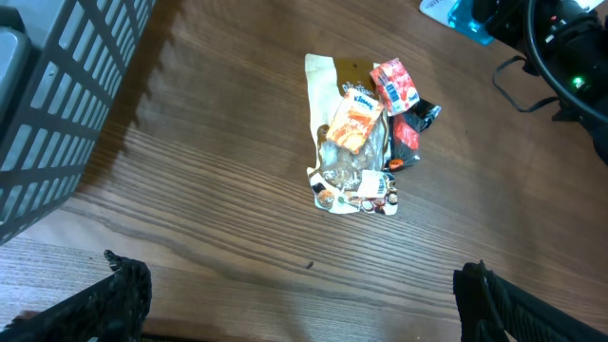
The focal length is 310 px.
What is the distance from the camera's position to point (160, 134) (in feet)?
1.236

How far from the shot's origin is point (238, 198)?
409 mm

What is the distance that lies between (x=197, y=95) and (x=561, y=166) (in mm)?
708

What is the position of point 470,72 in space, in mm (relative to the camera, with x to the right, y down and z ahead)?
(292, -175, 539)

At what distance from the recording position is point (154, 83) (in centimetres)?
37.4

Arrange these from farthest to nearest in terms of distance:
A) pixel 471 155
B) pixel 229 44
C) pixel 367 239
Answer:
1. pixel 471 155
2. pixel 367 239
3. pixel 229 44

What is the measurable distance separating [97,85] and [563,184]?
0.802 metres

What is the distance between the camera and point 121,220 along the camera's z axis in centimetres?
36.4

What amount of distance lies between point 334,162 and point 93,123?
0.280m

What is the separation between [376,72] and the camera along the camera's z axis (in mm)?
436

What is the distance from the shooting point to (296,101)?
434 mm

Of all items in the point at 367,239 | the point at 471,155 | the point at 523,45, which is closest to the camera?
the point at 523,45

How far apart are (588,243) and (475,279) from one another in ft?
2.661

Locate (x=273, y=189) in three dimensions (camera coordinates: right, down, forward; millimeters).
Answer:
(-44, 24, 424)

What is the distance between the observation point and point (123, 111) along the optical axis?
1.192 feet

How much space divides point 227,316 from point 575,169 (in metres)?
0.733

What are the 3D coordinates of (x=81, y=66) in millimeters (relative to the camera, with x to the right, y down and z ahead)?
(-150, -70, 204)

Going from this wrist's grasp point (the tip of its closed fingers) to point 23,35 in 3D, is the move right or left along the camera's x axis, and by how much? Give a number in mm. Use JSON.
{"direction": "left", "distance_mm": 126}

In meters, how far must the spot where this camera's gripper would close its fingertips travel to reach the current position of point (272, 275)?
0.350

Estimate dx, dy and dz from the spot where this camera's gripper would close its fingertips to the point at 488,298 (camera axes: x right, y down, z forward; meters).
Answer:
(0.048, -0.001, -0.017)

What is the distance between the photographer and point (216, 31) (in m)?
0.396

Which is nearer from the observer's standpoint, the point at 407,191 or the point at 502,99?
the point at 407,191

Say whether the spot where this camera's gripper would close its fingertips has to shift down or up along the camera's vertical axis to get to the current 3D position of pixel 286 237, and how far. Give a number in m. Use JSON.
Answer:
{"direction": "down", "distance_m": 0.057}

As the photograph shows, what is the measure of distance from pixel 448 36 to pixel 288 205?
397mm

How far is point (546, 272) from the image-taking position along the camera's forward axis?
61.3 centimetres

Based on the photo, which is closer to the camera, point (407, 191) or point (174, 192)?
point (174, 192)
